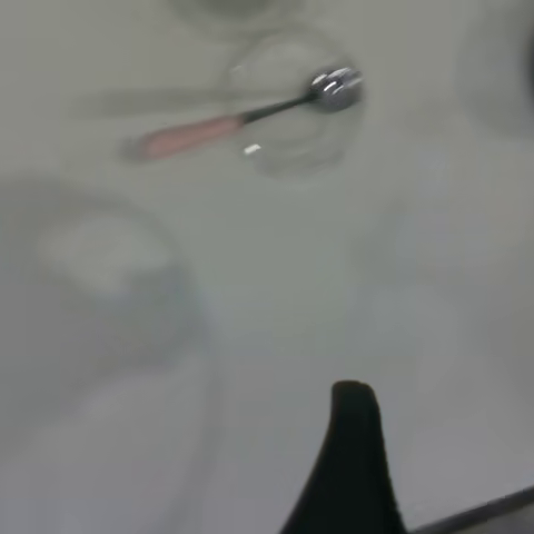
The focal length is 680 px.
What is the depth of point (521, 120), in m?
0.46
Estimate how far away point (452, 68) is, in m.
0.45
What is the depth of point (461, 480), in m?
0.47
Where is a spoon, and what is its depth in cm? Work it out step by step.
Position in the image: (334, 89)
Endpoints: (138, 142), (361, 83)
Span in the image = √((361 − 138)² + (142 − 83)²) = 231 px
Actual span ≈ 14.3 cm
Distance = focal length × actual span / span in the image = 680 × 14.3 / 231 = 42.1 cm
